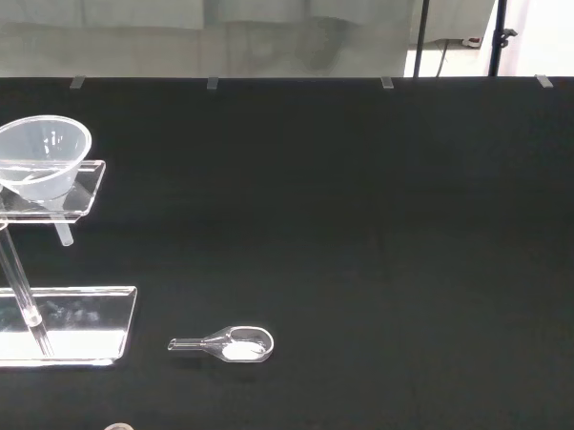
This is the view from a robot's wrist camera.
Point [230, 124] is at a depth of 93.6 cm.
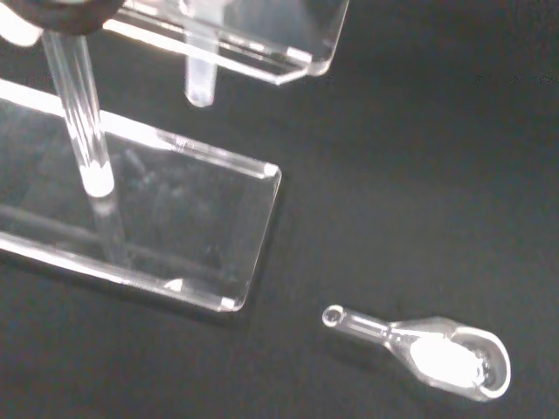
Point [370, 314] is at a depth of 31.1 cm.
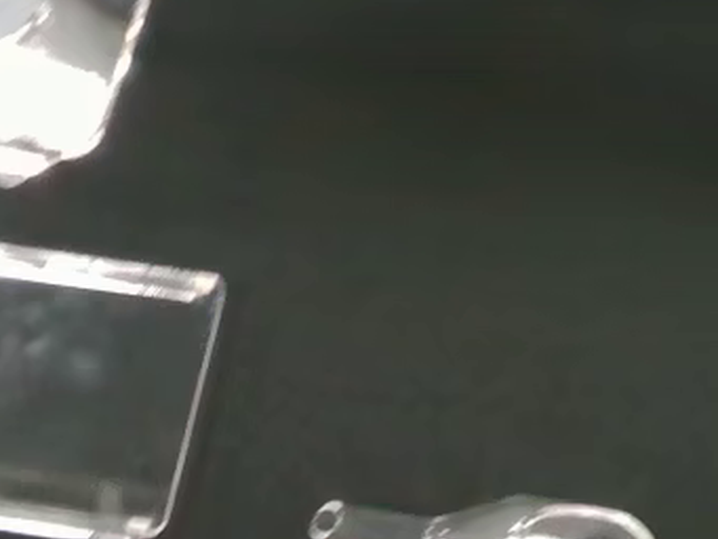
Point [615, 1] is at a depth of 54.4 cm.
